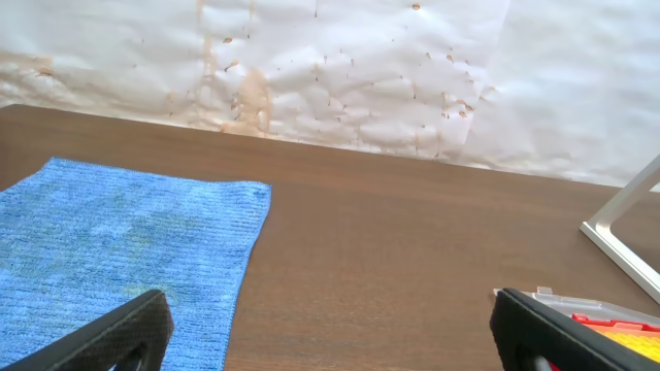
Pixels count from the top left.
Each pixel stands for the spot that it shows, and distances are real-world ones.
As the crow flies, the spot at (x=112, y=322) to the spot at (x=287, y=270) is 271 millimeters.
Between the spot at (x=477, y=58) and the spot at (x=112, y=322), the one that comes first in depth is the spot at (x=112, y=322).
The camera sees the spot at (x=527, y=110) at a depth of 599 millimeters.
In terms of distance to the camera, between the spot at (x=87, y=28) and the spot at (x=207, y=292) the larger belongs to the spot at (x=87, y=28).
